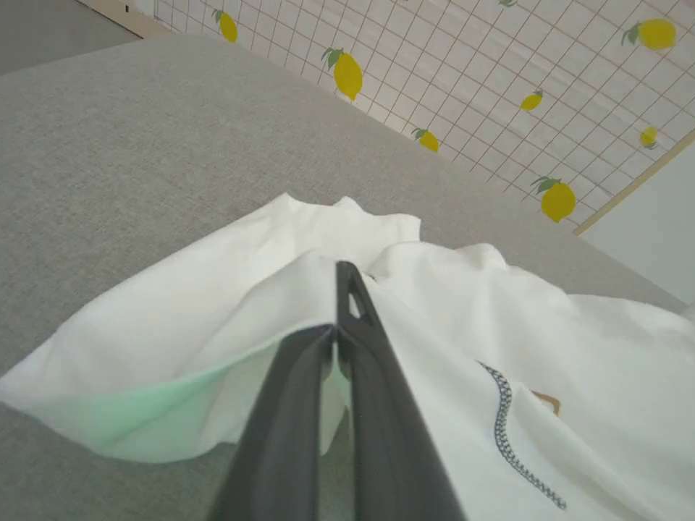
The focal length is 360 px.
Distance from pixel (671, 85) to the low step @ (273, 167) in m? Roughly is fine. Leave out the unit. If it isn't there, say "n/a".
n/a
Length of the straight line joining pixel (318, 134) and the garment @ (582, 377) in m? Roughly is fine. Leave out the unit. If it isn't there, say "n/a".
0.27
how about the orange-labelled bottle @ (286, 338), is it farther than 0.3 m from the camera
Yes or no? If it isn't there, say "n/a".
n/a
